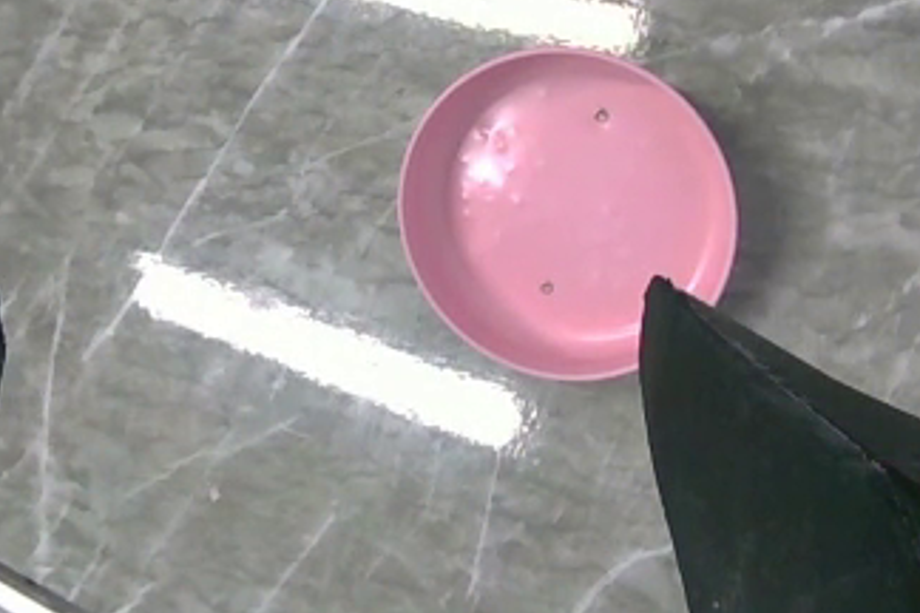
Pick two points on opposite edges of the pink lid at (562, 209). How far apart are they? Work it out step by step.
Actual size ≈ 10.9 cm
Endpoints: (443, 313), (686, 103)
Size in the image = sqrt((686 - 443)^2 + (313 - 103)^2) = 321 px
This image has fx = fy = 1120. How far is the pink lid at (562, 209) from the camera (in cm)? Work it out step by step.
Depth = focal length * actual size / size in the image = 1120 * 10.9 / 321 = 38.0 cm
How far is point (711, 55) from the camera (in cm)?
37.7
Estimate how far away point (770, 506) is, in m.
0.10
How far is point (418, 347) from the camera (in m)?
0.42
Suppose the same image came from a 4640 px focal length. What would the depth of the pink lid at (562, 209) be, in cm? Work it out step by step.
Depth = focal length * actual size / size in the image = 4640 * 10.9 / 321 = 157.6 cm
